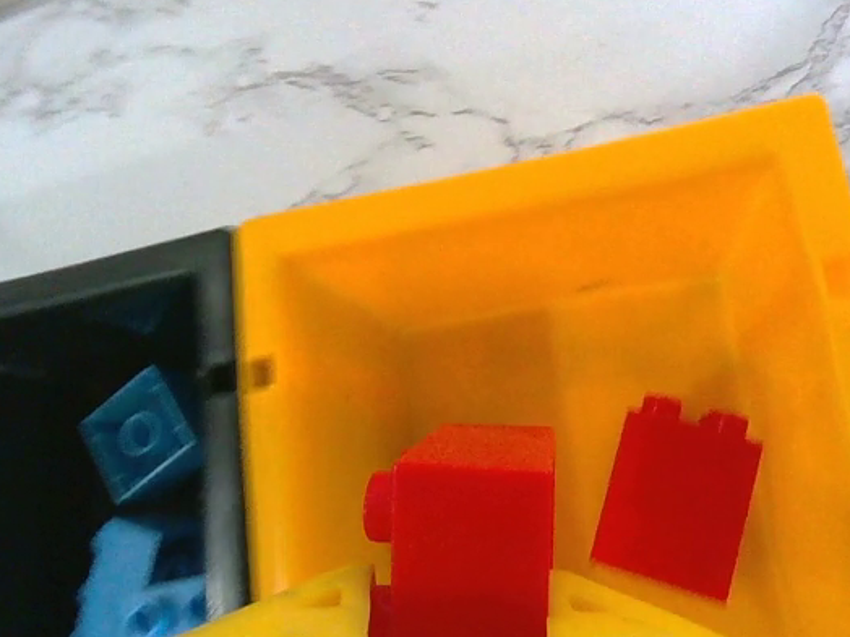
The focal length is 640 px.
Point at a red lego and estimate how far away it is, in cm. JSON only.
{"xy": [677, 500], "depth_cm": 15.0}
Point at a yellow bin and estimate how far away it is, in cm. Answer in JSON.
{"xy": [688, 261], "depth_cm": 17.1}
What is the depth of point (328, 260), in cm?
14.1
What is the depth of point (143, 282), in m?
0.146
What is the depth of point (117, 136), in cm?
25.9
